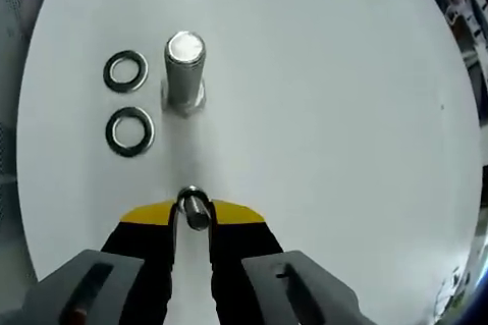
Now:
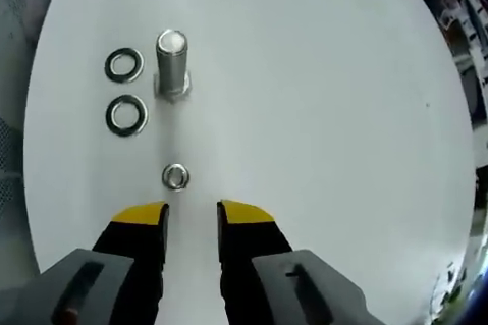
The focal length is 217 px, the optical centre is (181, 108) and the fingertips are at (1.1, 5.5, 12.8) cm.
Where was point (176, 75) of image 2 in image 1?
[190, 88]
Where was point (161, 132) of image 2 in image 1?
[171, 153]
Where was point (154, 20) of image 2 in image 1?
[158, 18]
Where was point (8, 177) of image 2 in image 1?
[7, 183]
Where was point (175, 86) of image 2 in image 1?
[188, 98]
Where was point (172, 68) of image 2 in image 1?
[186, 81]
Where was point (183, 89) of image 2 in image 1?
[197, 101]
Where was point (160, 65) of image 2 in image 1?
[169, 74]
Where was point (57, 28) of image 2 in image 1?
[51, 29]
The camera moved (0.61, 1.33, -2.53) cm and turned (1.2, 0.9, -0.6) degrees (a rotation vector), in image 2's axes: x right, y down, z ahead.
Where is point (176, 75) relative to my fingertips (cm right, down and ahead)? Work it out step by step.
Match in image 1: (190, 88)
Lens distortion: small
With the camera's turn undone = (190, 88) rotated by (-1.2, -0.9, 0.6) degrees = (187, 93)
Disparity in y = 93 - 75 = 18 px
Pixels from centre = 93 - 108 = -15 px
Depth = (focal length · move down - pixels from centre · move ahead) / disparity = (217 · 1.33 - (-15) · (-2.53)) / 18 = (288.61 - 37.95) / 18 = 250.66 / 18 = 13.9 cm
Right of the camera = (x - centre x) · depth / focal length = (176 - 181) · 13.9 / 217 = -0.3 cm
Down from the camera = (y - centre y) · depth / focal length = (75 - 108) · 13.9 / 217 = -2.1 cm
Offset = (right, down, depth) - fingertips = (-0.3, -2.1, 13.9) - (1.1, 5.5, 12.8) = (-1.4, -7.6, 1.1) cm
Between the fingers? no
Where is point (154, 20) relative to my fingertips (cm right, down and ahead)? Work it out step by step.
Match in image 1: (158, 18)
Lens distortion: small
With the camera's turn undone = (158, 18) rotated by (-1.2, -0.9, 0.6) degrees = (156, 23)
Disparity in y = 23 - 20 = 3 px, too small to triangulate
Estimated depth ≈ 21.0 cm
Right of the camera ≈ -2.8 cm
Down from the camera ≈ -9.0 cm
Offset = (right, down, depth) - fingertips = (-2.8, -9.0, 21.0) - (1.1, 5.5, 12.8) = (-3.9, -14.5, 8.2) cm
Between the fingers? no
